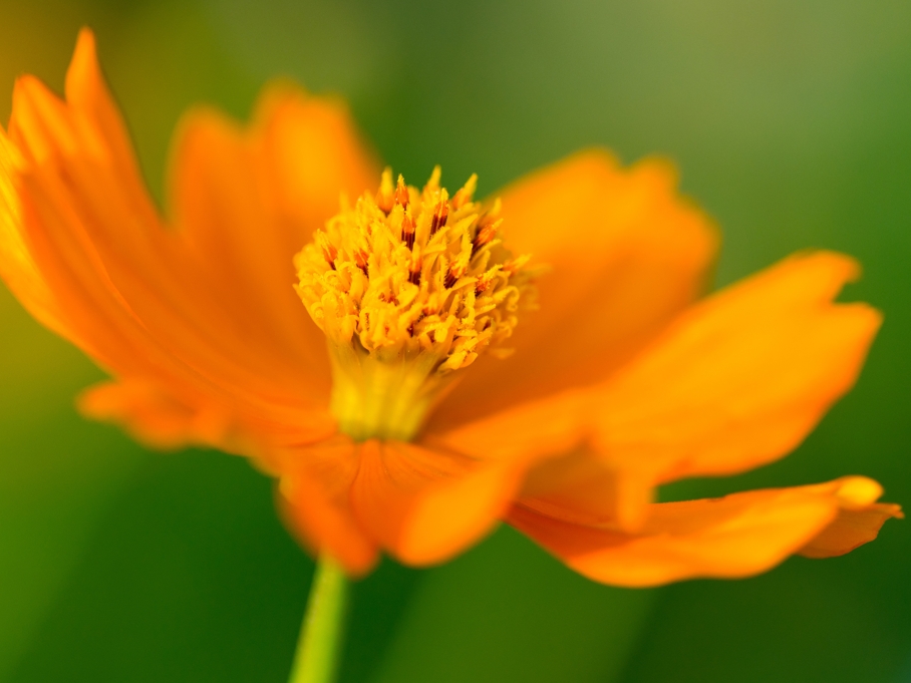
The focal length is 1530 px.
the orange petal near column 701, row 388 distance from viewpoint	81mm
